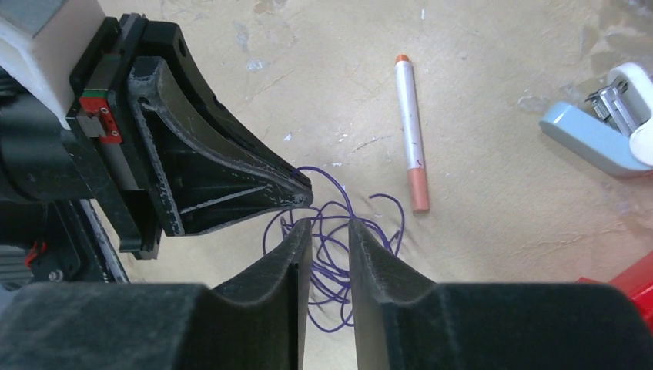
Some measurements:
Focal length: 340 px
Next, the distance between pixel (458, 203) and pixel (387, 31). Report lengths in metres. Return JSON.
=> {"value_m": 0.155}
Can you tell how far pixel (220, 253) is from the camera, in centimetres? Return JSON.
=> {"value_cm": 30.9}
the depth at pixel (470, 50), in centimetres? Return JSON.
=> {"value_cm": 25.3}
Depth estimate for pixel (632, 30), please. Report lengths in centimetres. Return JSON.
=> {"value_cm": 21.6}
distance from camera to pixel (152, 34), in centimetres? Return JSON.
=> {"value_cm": 14.1}
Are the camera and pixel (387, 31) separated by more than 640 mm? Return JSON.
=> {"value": false}
